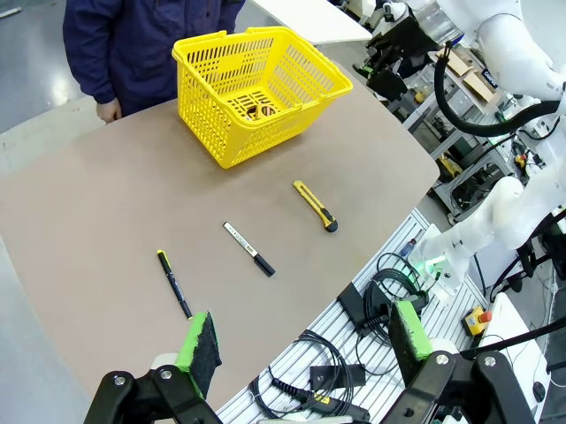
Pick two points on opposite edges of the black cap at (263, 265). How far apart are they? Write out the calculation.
True size: about 4.9 cm
Endpoints: (254, 256), (272, 274)
Apparent size = sqrt((272 - 254)^2 + (274 - 256)^2) = 25 px
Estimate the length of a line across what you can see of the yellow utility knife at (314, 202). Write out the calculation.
True size: about 14.5 cm
Endpoints: (297, 180), (335, 230)
Apparent size = sqrt((335 - 297)^2 + (230 - 180)^2) = 63 px
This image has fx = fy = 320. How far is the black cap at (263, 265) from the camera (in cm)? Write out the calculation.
Depth = focal length * true size / apparent size = 320 * 4.9 / 25 = 62.7 cm
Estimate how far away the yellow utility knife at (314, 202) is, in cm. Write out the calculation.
Depth = focal length * true size / apparent size = 320 * 14.5 / 63 = 73.7 cm
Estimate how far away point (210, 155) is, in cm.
69.1
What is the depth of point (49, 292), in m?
0.43
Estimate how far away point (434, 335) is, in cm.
87.9
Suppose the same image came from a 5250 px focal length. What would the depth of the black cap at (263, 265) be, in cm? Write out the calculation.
Depth = focal length * true size / apparent size = 5250 * 4.9 / 25 = 1029.0 cm
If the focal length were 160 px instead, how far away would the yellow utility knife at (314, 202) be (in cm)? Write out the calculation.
Depth = focal length * true size / apparent size = 160 * 14.5 / 63 = 36.8 cm
